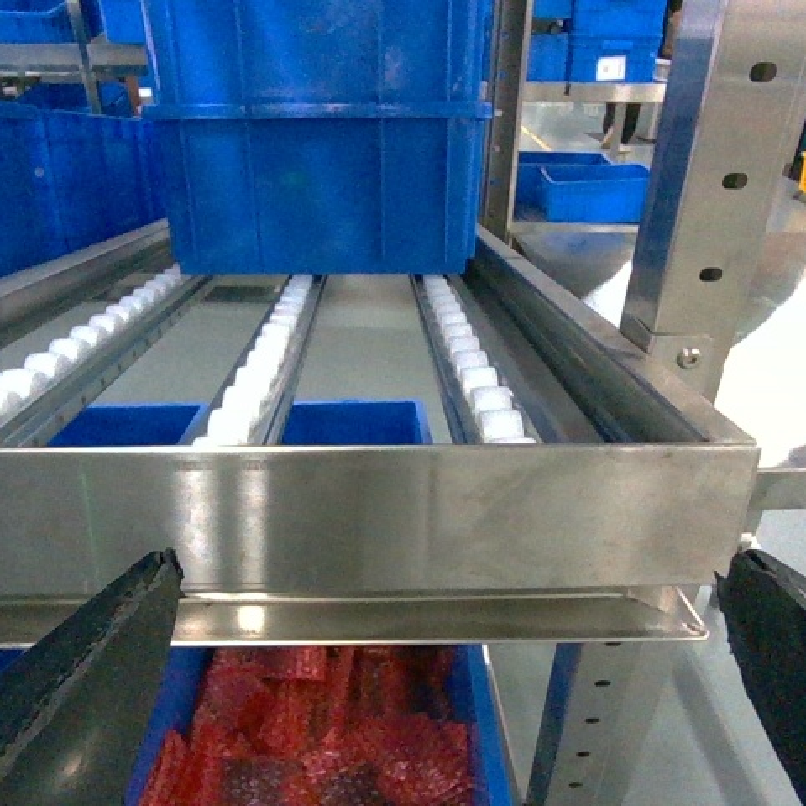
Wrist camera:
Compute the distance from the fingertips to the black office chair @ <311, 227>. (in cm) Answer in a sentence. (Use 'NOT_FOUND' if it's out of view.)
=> NOT_FOUND
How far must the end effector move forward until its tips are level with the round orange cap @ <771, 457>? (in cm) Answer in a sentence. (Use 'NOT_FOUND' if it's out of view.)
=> NOT_FOUND
